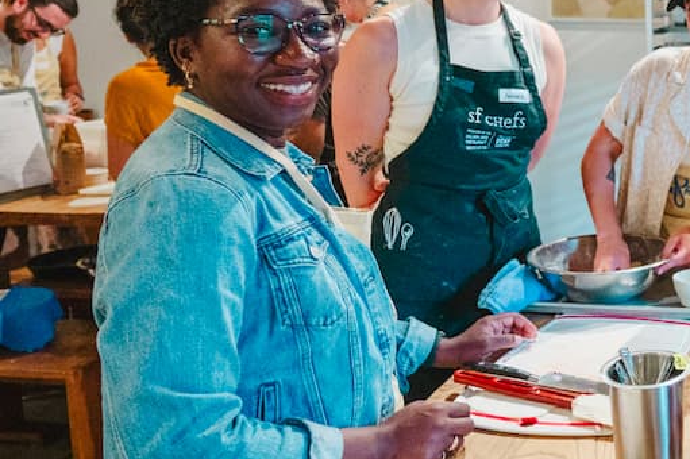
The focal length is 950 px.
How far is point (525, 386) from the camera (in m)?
1.470
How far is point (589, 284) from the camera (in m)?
1.996
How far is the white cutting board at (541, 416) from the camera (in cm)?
139.0
